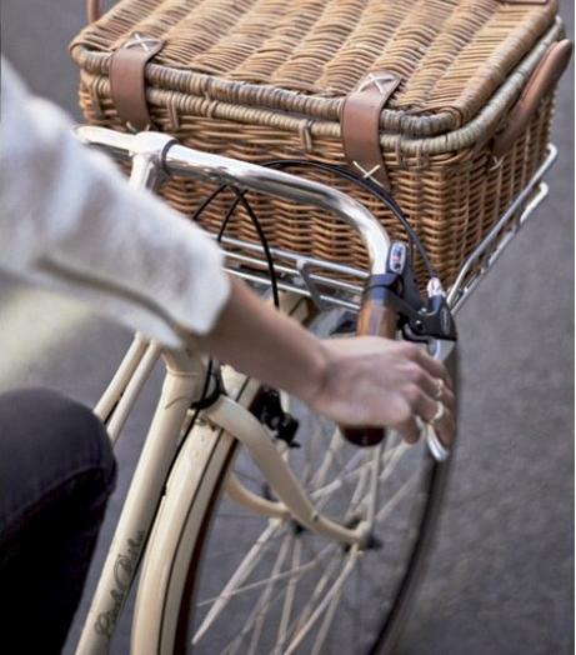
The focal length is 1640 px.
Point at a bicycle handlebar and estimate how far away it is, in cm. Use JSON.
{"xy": [266, 181], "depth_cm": 125.1}
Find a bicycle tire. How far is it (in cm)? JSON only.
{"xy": [292, 540], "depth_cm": 183.9}
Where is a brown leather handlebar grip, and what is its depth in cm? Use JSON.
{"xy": [371, 328], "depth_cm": 114.3}
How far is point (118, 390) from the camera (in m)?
1.351
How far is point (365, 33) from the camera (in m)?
1.452
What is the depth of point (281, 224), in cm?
143.1
